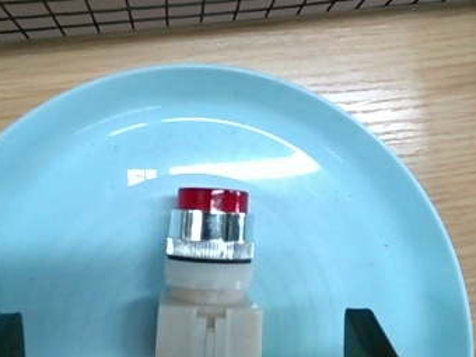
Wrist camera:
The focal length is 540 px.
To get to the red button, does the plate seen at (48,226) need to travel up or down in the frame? down
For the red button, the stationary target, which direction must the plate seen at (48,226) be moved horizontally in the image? right
